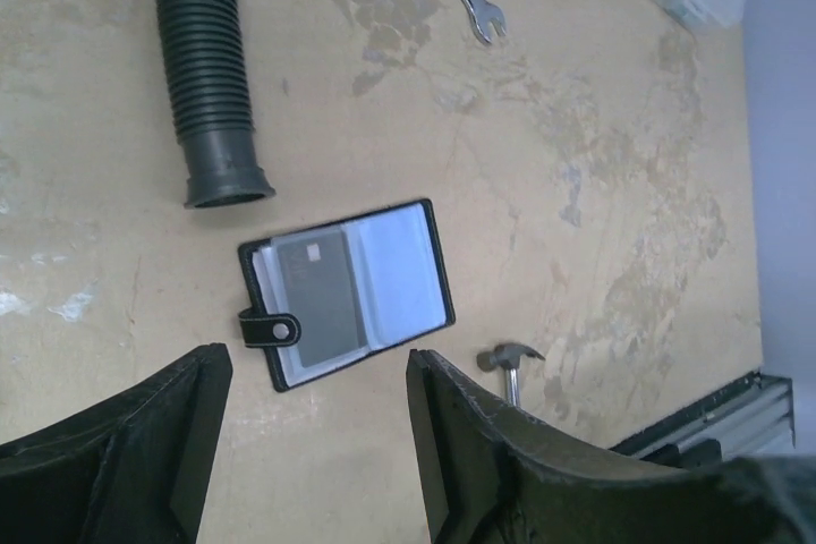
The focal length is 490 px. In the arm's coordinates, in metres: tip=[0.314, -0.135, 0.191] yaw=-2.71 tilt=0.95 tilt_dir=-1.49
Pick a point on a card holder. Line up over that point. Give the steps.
Card holder: pixel (347, 283)
Spot straight below the gripper: (204, 320)
Offset right in the picture ≈ 0.098 m
Offset up in the picture ≈ 0.024 m
Picture right, in the arm's axes = (cos(yaw), sin(yaw)) = (cos(-2.71), sin(-2.71)) = (-0.908, -0.418)
Picture up, in the arm's axes = (-sin(yaw), cos(yaw)) = (0.418, -0.908)
Move = offset right × picture right + offset up × picture up = 0.098 × (-0.908, -0.418) + 0.024 × (0.418, -0.908) = (-0.079, -0.063) m
New position = tip + move = (0.314, -0.135) + (-0.079, -0.063) = (0.235, -0.198) m
Distance to move = √((-0.079)² + (-0.063)²) = 0.101 m
Lined up to begin with (within 0.02 m)? 0.101 ≥ 0.02, so no
